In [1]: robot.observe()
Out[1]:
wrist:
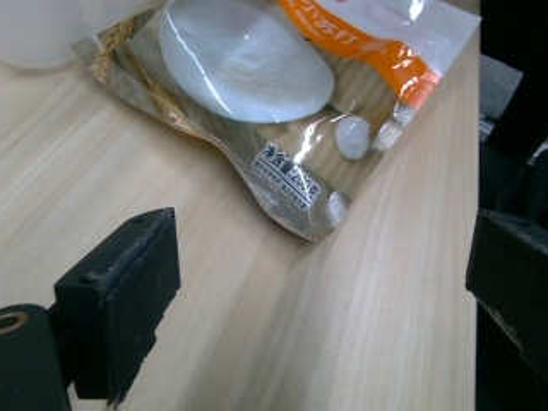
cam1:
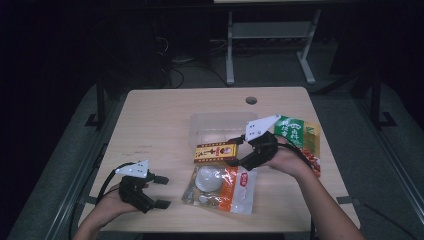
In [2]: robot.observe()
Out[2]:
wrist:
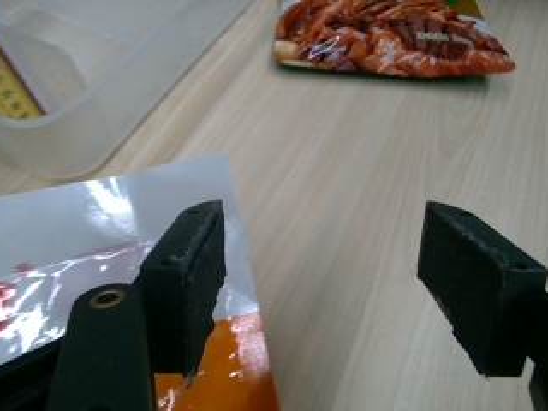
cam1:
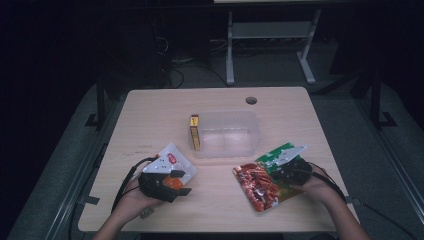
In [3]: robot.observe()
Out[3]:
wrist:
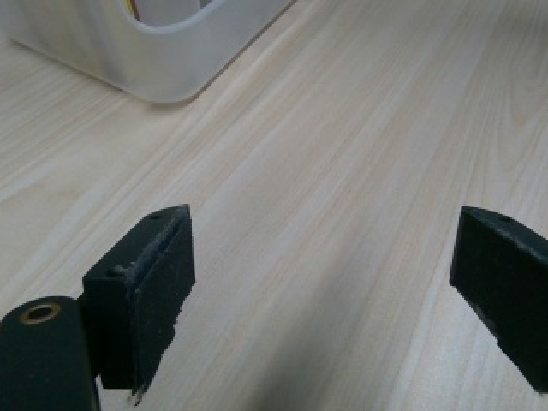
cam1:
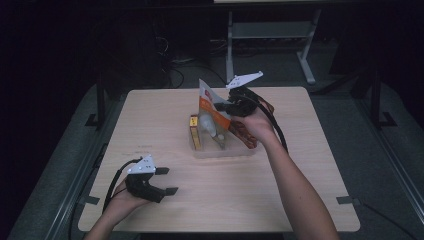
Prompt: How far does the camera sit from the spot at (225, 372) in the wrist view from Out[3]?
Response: 5.3 inches

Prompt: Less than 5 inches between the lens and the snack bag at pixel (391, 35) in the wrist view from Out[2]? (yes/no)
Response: no

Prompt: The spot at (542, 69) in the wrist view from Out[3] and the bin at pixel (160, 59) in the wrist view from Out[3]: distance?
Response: 10.0 inches

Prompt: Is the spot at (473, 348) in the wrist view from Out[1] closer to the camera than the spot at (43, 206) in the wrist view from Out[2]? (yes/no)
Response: no

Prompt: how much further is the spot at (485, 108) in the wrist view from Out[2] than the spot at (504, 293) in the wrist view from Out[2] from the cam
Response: 6.8 inches

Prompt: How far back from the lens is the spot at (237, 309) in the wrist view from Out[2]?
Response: 5.2 inches

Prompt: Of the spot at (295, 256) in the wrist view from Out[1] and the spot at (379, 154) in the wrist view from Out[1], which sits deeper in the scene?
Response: the spot at (379, 154) in the wrist view from Out[1]

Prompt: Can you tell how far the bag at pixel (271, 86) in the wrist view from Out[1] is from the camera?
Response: 7.2 inches

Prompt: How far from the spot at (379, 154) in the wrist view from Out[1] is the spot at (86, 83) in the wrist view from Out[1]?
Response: 6.1 inches

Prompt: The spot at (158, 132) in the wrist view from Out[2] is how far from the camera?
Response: 8.4 inches

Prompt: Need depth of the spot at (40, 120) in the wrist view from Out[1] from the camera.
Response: 6.9 inches

